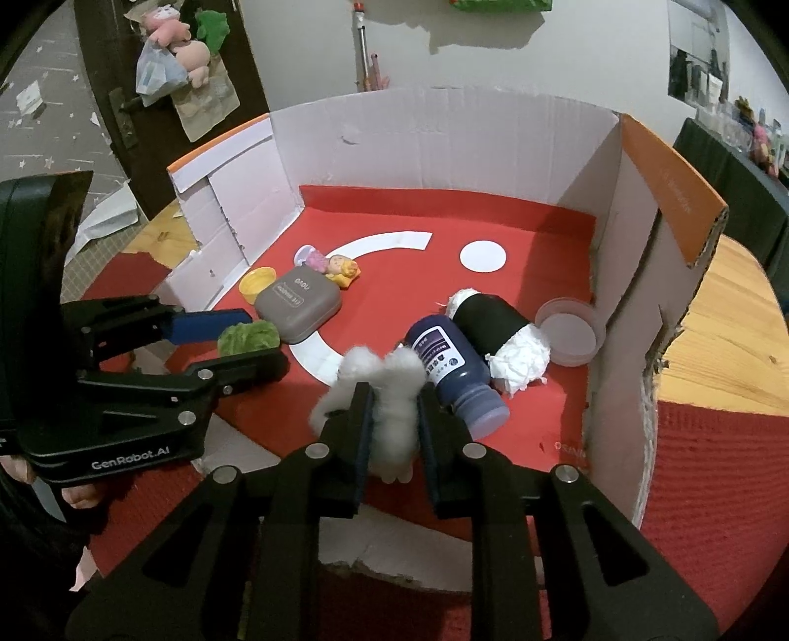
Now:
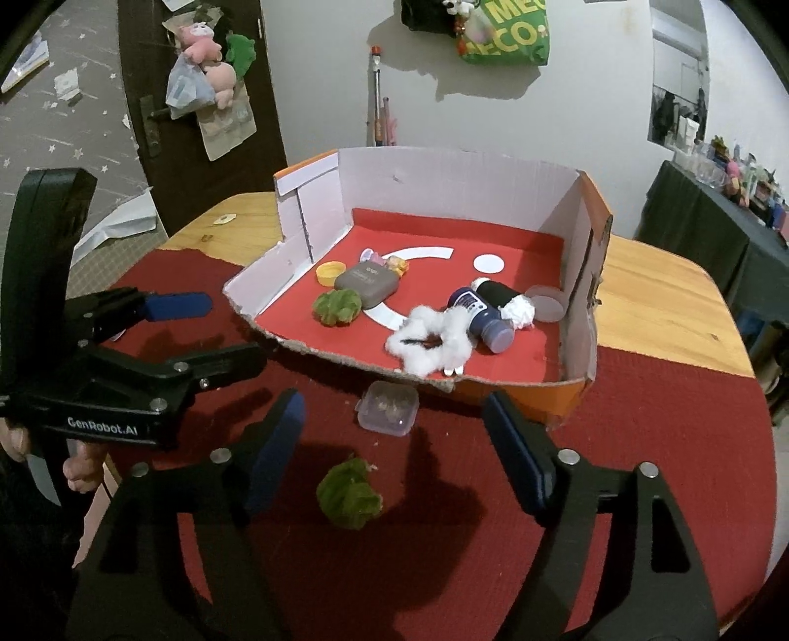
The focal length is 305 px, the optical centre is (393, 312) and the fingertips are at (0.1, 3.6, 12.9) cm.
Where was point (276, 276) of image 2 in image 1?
[196, 295]
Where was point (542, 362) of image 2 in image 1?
[553, 453]
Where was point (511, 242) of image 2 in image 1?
[516, 221]
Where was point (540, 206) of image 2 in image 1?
[559, 165]
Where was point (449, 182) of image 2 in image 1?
[422, 136]
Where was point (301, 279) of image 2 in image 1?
[228, 295]
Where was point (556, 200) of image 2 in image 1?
[584, 157]
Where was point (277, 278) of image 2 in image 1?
[198, 296]
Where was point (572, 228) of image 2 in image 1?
[609, 197]
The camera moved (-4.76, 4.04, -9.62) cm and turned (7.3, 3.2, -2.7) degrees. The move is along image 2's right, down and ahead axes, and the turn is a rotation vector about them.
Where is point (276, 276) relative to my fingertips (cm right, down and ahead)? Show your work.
Same point in image 1: (196, 295)
Lens distortion: too large to triangulate
Depth ≈ 28.9 cm
Right of the camera ≈ -11.8 cm
Down from the camera ≈ -3.6 cm
Offset = (right, down, depth) - fingertips = (-11.8, -3.6, 28.9) - (0.1, 3.6, 12.9) = (-11.9, -7.2, 16.0) cm
Between the fingers? no
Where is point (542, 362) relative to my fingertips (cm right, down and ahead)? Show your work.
Same point in image 1: (553, 453)
Lens distortion: too large to triangulate
Depth ≈ 20.0 cm
Right of the camera ≈ 10.8 cm
Down from the camera ≈ 3.6 cm
Offset = (right, down, depth) - fingertips = (10.8, 3.6, 20.0) - (0.1, 3.6, 12.9) = (10.7, 0.0, 7.1) cm
Between the fingers? no
